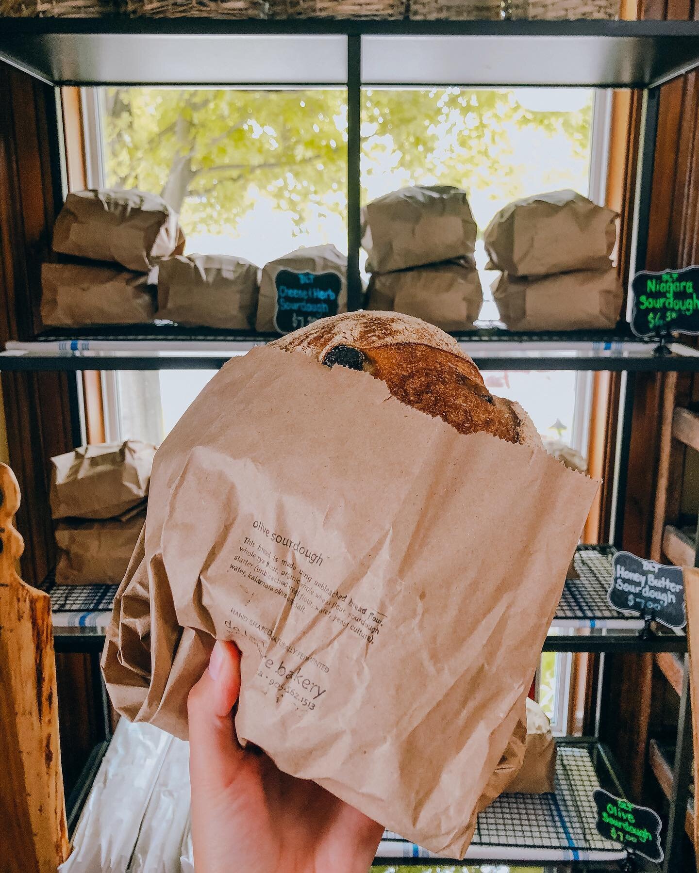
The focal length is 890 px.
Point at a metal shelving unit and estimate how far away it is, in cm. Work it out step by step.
Location: (492, 835)
Opposite edges: (77, 792), (623, 848)
Size in pixels = √((623 - 77)² + (848 - 792)²) = 549 px
True size ≈ 100.8 cm
Distance from the camera = focal length × true size / size in pixels = 890 × 100.8 / 549 = 163.4 cm
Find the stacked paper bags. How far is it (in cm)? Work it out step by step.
Location: (423, 255)
Opposite edges: (402, 188), (447, 328)
Size in pixels = √((447 - 402)² + (328 - 188)²) = 147 px
True size ≈ 24.5 cm
Distance from the camera = focal length × true size / size in pixels = 890 × 24.5 / 147 = 148.3 cm
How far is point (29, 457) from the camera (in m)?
1.755
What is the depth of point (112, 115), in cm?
179.8
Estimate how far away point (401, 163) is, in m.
1.801
